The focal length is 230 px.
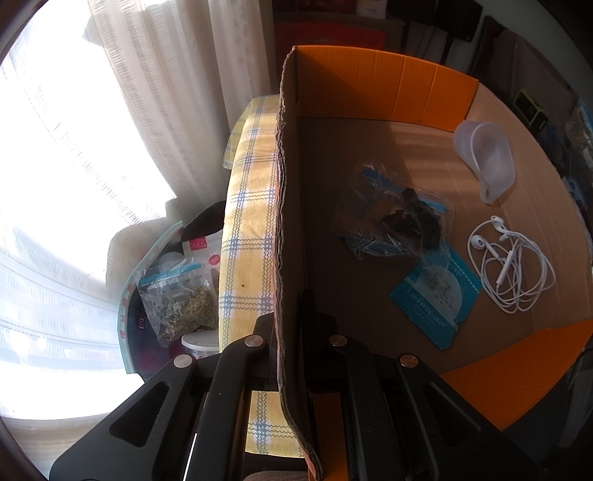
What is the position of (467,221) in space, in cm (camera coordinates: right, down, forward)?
(17.2, -1.8, 18.0)

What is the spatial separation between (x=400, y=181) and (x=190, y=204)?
431 millimetres

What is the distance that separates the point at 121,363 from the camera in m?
0.28

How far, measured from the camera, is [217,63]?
251 millimetres

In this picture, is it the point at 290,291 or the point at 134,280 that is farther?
the point at 134,280

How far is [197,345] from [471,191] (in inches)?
16.92

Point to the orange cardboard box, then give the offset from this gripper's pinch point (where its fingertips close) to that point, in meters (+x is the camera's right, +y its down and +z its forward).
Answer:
[285,222], offset (-0.003, -0.042, -0.041)

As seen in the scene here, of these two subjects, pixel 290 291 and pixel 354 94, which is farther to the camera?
pixel 354 94

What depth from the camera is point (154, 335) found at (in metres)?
0.35

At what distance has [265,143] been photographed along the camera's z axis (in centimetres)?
25.3

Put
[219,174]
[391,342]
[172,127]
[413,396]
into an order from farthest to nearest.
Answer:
[219,174], [172,127], [391,342], [413,396]

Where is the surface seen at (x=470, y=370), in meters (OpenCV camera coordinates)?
(0.139, 0.103, 0.118)

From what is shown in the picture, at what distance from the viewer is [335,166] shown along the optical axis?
210mm

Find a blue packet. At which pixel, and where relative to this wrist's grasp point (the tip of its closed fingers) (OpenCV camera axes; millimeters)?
[437,300], offset (111, 12, 18)

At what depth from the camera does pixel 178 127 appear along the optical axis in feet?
0.95

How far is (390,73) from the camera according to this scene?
0.617ft

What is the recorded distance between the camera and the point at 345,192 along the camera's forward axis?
7.70 inches

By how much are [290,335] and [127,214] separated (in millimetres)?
362

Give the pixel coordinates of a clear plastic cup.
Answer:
[486,163]

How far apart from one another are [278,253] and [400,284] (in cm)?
11.9
